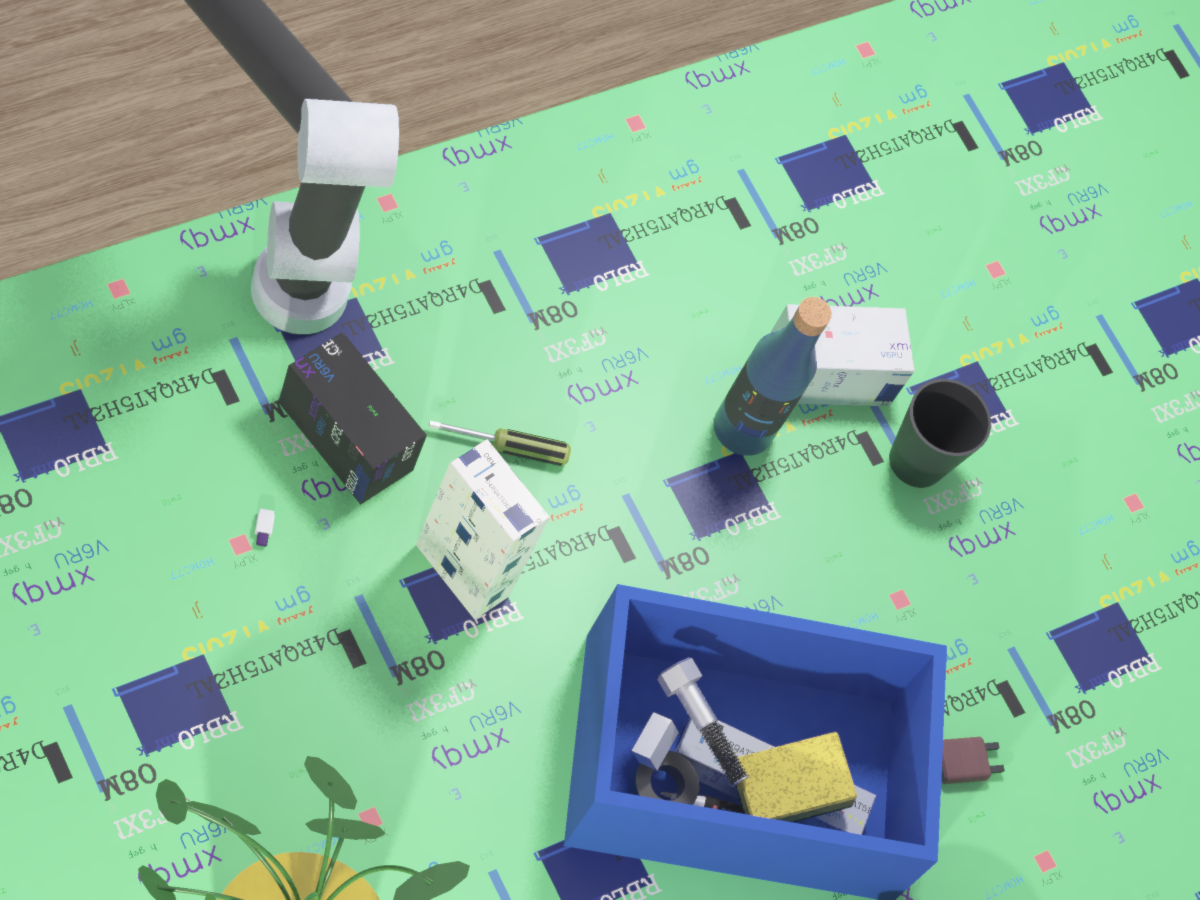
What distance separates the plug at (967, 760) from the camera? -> approx. 2.51 m
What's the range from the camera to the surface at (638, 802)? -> approx. 2.30 m
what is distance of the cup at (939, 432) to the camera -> approx. 2.64 m
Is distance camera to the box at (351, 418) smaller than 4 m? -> yes
